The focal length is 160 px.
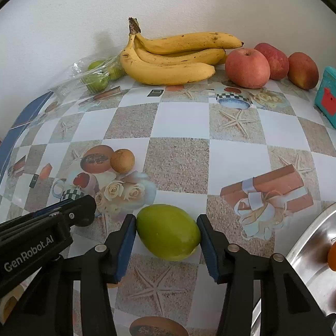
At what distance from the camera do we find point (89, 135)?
0.21m

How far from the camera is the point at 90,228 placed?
0.14 meters

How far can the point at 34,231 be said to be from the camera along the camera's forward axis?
57 millimetres

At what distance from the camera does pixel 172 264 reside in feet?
0.37

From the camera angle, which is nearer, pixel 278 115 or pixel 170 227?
pixel 170 227

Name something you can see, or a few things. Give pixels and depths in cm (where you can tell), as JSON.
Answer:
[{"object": "steel tray", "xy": [321, 232]}, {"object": "green mango", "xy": [168, 231], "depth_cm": 9.5}]

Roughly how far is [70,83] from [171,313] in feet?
1.29

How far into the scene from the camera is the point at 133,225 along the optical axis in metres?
0.11

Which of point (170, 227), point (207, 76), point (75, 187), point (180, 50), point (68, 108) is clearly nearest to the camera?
point (170, 227)

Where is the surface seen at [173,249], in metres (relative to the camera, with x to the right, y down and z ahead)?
(0.004, 0.053, 0.093)

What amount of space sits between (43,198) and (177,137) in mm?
201

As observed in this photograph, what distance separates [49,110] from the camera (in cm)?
30.2

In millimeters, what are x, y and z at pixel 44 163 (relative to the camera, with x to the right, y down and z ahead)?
(-205, -11, 204)

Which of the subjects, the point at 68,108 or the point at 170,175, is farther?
the point at 68,108

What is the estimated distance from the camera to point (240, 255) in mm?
66

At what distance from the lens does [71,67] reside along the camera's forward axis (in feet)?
1.00

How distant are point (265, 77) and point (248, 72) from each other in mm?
29

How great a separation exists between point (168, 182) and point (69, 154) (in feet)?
0.52
